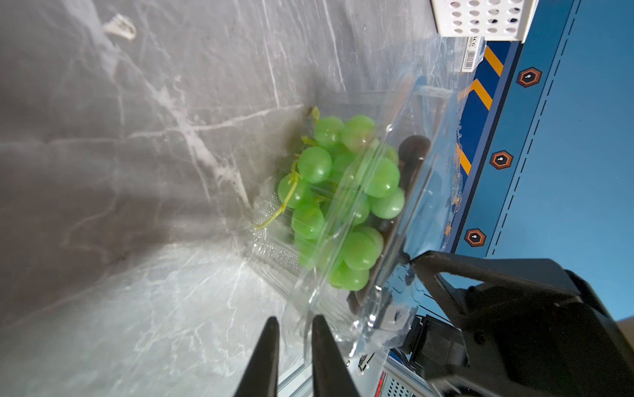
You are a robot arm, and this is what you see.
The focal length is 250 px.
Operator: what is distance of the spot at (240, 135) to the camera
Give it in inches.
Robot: 4.4 in.
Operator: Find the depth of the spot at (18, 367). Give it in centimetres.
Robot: 6.8 cm.
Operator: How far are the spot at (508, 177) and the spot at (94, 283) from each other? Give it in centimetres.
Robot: 78.9 cm.
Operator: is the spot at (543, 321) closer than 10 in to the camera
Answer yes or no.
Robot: Yes.
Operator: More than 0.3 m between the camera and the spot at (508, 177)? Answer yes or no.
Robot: Yes.
